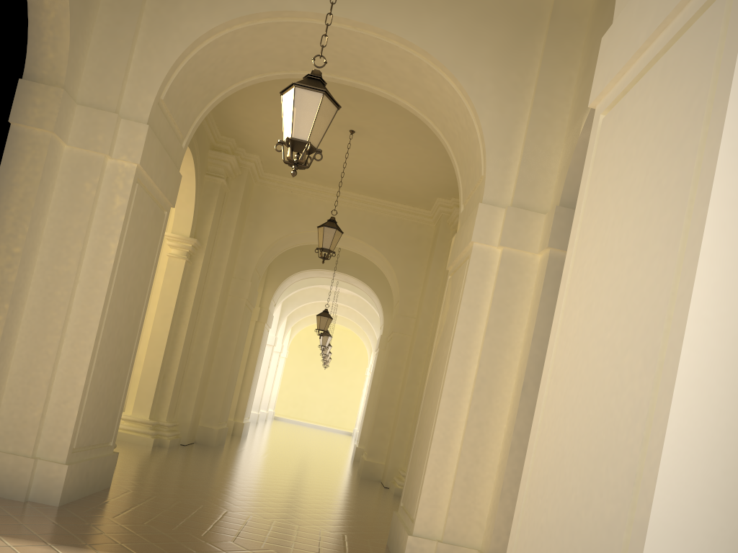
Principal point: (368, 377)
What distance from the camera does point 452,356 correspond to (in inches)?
262

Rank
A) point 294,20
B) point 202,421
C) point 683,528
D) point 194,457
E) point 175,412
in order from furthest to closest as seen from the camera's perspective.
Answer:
point 202,421, point 175,412, point 194,457, point 294,20, point 683,528

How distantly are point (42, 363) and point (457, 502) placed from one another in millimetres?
4407

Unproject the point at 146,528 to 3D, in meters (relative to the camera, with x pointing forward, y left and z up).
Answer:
(6.21, 2.19, -1.49)

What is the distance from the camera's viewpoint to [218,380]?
586 inches

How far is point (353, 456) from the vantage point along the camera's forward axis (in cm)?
1987

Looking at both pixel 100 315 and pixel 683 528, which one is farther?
pixel 100 315

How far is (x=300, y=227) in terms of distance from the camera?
1515cm

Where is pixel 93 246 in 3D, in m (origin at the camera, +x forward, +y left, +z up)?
(6.47, 2.83, 1.34)

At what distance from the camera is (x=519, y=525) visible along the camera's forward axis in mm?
3393

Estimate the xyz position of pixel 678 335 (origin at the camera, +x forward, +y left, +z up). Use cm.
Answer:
(218, -107, 15)

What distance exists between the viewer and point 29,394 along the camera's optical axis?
20.6 ft

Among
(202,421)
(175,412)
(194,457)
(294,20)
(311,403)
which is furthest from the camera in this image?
(311,403)

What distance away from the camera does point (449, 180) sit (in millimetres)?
13038

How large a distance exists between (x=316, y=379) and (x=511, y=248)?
35.4 metres

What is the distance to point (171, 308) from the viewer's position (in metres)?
12.8

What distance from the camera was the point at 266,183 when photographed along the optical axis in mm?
15065

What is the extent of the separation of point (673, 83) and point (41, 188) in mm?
5678

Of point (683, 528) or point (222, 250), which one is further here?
point (222, 250)

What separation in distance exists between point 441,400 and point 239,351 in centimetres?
997

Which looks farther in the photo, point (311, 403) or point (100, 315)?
point (311, 403)

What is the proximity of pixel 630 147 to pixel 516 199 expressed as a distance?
378 centimetres

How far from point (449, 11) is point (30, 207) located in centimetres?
478
